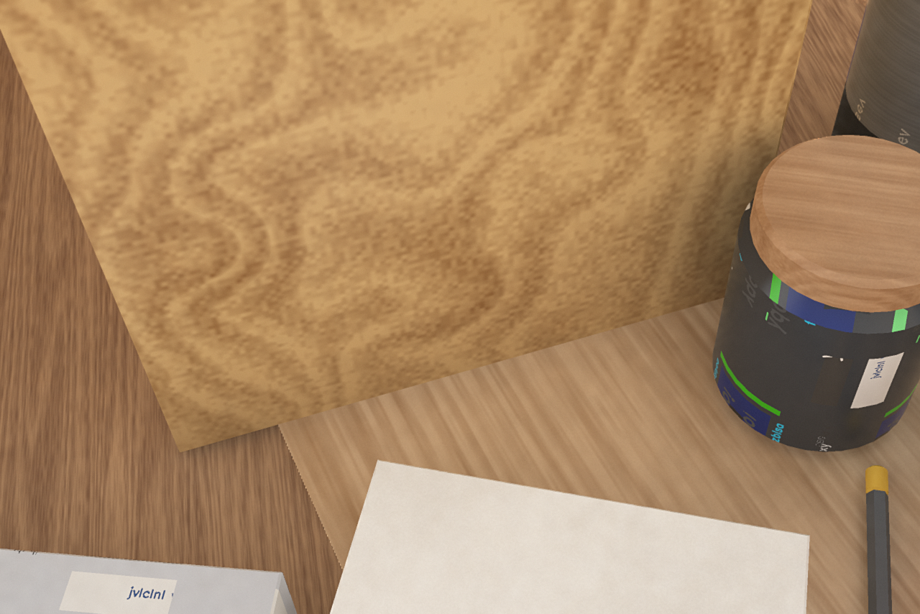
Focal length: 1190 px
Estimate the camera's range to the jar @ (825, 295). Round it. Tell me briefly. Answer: The depth of the jar @ (825, 295) is 36 cm.
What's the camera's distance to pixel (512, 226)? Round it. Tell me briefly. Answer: The estimated depth of pixel (512, 226) from the camera is 40 cm.
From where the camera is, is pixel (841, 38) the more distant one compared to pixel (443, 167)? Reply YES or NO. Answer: YES
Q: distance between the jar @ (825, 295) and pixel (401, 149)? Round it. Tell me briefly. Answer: The jar @ (825, 295) and pixel (401, 149) are 14 cm apart.
